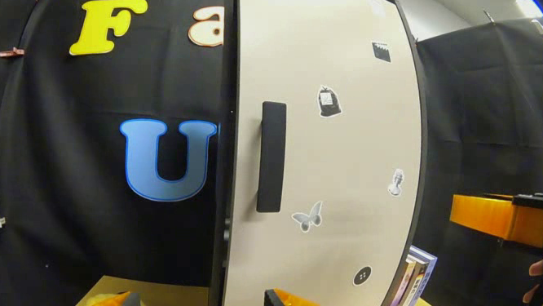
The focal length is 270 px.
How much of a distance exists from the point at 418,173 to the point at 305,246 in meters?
0.266

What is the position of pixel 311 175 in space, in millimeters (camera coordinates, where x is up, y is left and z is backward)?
(-34, -56, -353)

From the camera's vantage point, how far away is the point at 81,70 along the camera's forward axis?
690 mm

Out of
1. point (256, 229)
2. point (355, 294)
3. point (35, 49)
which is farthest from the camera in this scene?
point (35, 49)

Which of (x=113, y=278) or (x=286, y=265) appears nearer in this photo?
(x=286, y=265)

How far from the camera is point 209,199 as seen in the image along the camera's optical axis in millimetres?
816

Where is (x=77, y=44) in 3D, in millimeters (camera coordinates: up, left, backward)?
(482, 666, -680)

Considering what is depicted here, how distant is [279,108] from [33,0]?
122.8cm

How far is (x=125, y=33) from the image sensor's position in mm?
747

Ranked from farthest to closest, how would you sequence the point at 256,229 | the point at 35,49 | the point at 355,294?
1. the point at 35,49
2. the point at 355,294
3. the point at 256,229

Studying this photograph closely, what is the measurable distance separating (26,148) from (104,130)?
0.324 meters

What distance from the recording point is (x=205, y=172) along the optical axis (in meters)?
0.815

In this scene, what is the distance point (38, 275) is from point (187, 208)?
2.328 feet

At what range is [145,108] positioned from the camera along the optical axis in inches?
30.10

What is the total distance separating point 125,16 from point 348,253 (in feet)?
3.498

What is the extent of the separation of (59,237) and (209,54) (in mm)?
933

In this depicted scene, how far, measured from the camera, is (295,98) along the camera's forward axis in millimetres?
342

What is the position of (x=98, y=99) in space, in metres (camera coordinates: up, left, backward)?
(0.220, 0.560, -0.711)

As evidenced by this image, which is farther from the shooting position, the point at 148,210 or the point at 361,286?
the point at 148,210

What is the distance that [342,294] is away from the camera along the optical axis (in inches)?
15.35

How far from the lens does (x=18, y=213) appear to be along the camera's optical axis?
0.563 meters

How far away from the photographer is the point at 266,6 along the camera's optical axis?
0.330 metres
